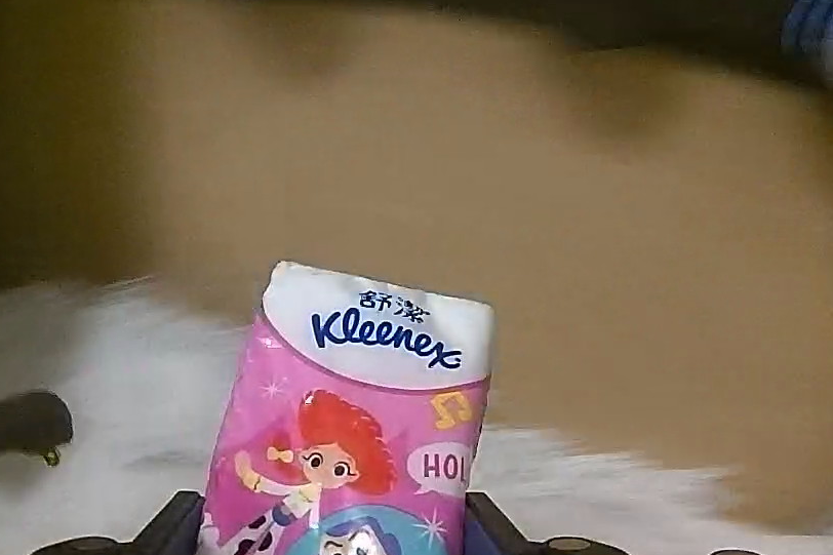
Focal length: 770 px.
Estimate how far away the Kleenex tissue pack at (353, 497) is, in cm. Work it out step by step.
Actual size ≈ 4.3 cm
Endpoints: (208, 473), (466, 517)
Size in pixels = √((466 - 208)² + (517 - 473)²) = 262 px
Distance = focal length × actual size / size in pixels = 770 × 4.3 / 262 = 12.6 cm
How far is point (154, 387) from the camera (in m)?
0.396
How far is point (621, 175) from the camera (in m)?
0.328
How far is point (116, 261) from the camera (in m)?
0.428
